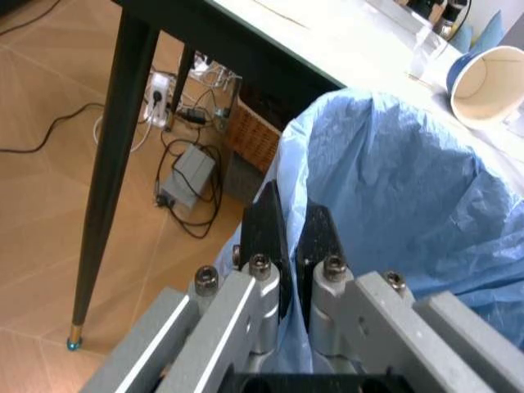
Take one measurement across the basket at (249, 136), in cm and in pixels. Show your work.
True size ~ 16.7 cm
Opposite edges: (237, 152), (264, 119)
Apparent size = sqrt((264 - 237)**2 + (152 - 119)**2) = 43 px
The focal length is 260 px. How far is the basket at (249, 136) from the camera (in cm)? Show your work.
Distance from the camera = focal length * true size / apparent size = 260 * 16.7 / 43 = 101.0 cm
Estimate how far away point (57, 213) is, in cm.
83.8
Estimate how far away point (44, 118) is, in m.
0.98
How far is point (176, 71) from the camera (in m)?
1.47
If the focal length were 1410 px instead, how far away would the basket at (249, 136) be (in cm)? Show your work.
Distance from the camera = focal length * true size / apparent size = 1410 * 16.7 / 43 = 547.6 cm
